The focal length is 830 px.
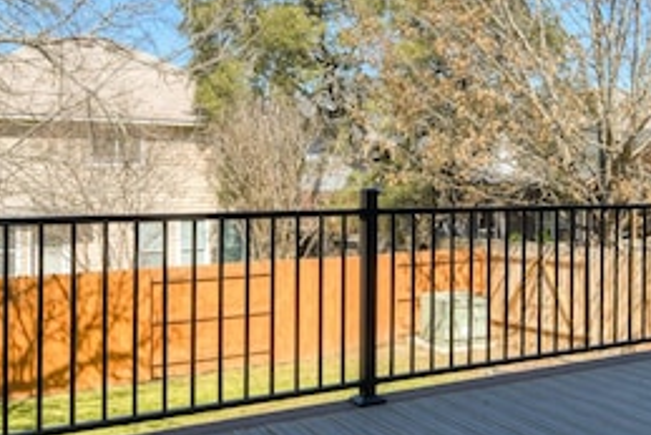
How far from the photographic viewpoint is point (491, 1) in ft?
28.2

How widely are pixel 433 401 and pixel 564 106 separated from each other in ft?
17.7

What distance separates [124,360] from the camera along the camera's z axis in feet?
29.8

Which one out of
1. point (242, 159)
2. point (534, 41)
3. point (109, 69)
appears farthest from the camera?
point (242, 159)

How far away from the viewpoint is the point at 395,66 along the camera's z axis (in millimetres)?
9597

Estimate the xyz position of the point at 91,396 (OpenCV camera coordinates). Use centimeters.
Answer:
(-220, 172, 880)

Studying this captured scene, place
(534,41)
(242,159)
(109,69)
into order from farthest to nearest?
(242,159), (534,41), (109,69)

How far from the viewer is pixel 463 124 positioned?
9093 millimetres

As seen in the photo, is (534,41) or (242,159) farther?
(242,159)

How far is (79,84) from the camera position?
607 cm

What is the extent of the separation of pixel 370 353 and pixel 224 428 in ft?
2.13

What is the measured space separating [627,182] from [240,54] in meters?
4.02

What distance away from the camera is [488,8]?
838 cm

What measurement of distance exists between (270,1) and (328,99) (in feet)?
6.71

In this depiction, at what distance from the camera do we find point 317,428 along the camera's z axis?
3.30m

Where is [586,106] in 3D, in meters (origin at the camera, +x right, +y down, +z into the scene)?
(2.69, -1.14, 8.21)

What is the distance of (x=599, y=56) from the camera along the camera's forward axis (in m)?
7.97

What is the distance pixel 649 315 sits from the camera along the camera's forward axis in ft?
22.5

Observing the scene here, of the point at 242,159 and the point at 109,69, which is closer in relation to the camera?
the point at 109,69

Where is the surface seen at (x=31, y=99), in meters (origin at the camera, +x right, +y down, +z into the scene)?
(-2.02, -0.85, 6.32)

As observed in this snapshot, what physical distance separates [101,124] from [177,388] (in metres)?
3.06

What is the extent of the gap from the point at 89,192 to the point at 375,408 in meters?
4.27
